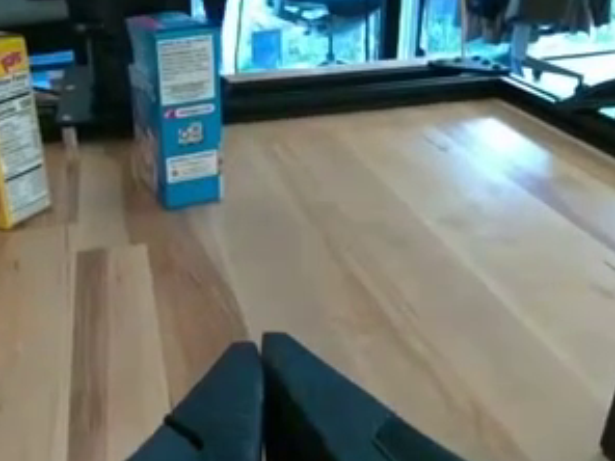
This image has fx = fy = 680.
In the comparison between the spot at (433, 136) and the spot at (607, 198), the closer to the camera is the spot at (607, 198).
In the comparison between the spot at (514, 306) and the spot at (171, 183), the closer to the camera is the spot at (514, 306).
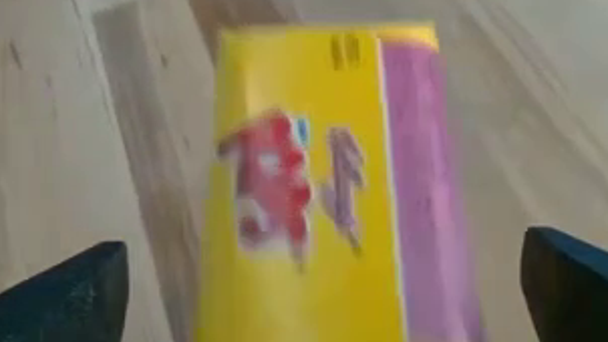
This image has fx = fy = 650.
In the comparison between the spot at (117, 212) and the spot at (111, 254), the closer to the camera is the spot at (111, 254).
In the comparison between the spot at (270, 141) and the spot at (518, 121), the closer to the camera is the spot at (270, 141).
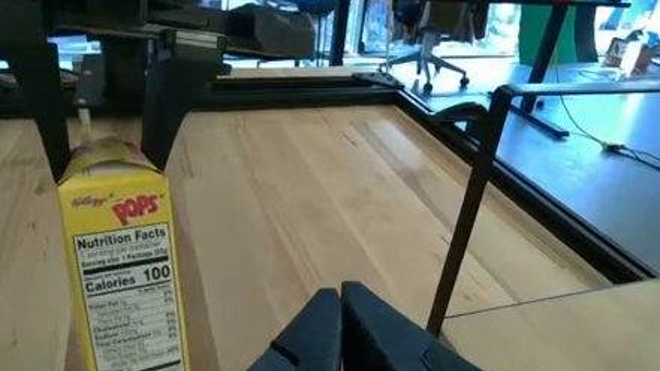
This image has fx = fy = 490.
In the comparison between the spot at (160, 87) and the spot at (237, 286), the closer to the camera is the spot at (160, 87).
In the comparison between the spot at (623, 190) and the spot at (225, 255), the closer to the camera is the spot at (225, 255).
